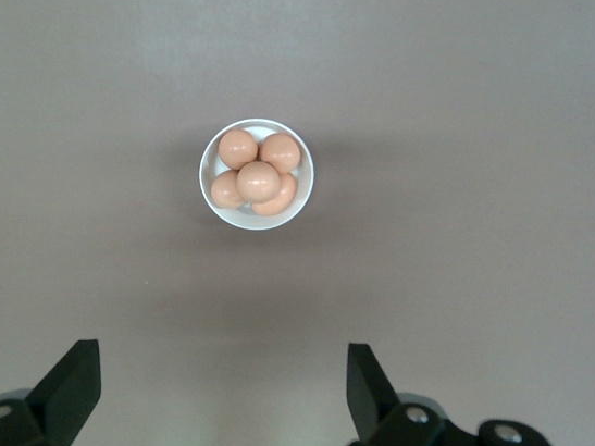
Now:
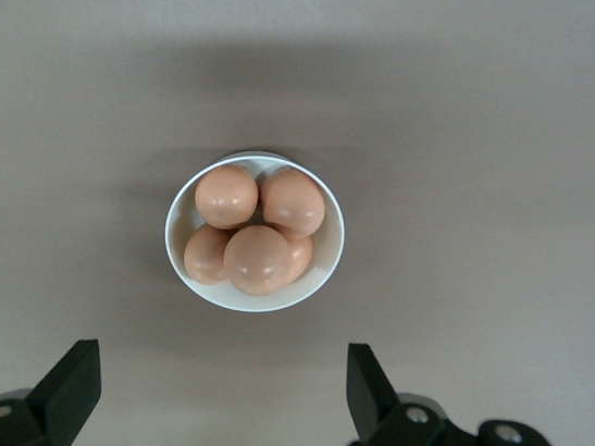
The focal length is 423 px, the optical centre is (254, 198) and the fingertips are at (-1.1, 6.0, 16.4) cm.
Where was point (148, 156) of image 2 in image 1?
[188, 130]
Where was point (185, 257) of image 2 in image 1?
[212, 189]
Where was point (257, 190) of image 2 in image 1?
[257, 146]
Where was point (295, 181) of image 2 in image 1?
[280, 137]
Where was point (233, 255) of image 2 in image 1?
[242, 177]
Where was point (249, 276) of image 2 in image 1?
[252, 186]
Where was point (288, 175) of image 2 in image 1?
[277, 135]
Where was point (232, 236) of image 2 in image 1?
[241, 168]
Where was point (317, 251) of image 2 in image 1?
[297, 188]
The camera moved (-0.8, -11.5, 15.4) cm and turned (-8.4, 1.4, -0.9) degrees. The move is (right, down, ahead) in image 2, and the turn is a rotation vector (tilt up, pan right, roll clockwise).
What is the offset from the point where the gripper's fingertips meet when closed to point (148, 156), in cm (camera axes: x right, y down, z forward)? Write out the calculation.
Same point in image 1: (188, 130)
Lens distortion: small
Without the rotation = (188, 130) rotated by (8.4, -1.4, 0.9) degrees = (176, 63)
Parallax in y = 63 - 156 = -93 px
Pixels from centre = 63 - 198 = -135 px
Depth = (focal length * move down - pixels from centre * move ahead) / parallax = (423 * (-11.5) - (-135) * 15.4) / (-93) = (-4864.5 - (-2079)) / (-93) = -2785.5 / (-93) = 30.0 cm
Right of the camera = (x - centre x) * depth / focal length = (148 - 254) * 30.0 / 423 = -7.5 cm
Down from the camera = (y - centre y) * depth / focal length = (156 - 198) * 30.0 / 423 = -3.0 cm
From the fingertips = (right, down, depth) - fingertips = (-7.5, -3.0, 30.0) - (-1.1, 6.0, 16.4) = (-6.4, -9.0, 13.6) cm
Would the fingertips close on that exact spot? no
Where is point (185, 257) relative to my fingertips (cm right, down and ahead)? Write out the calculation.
Same point in image 1: (212, 189)
Lens distortion: small
Without the rotation = (212, 189) rotated by (8.4, -1.4, 0.9) degrees = (201, 125)
Parallax in y = 125 - 257 = -132 px
Pixels from centre = 125 - 198 = -73 px
Depth = (focal length * move down - pixels from centre * move ahead) / parallax = (423 * (-11.5) - (-73) * 15.4) / (-132) = (-4864.5 - (-1124.2)) / (-132) = -3740.3 / (-132) = 28.3 cm
Right of the camera = (x - centre x) * depth / focal length = (185 - 254) * 28.3 / 423 = -4.6 cm
Down from the camera = (y - centre y) * depth / focal length = (257 - 198) * 28.3 / 423 = 3.9 cm
From the fingertips = (right, down, depth) - fingertips = (-4.6, 3.9, 28.3) - (-1.1, 6.0, 16.4) = (-3.5, -2.1, 11.9) cm
Would the fingertips close on that exact spot? no
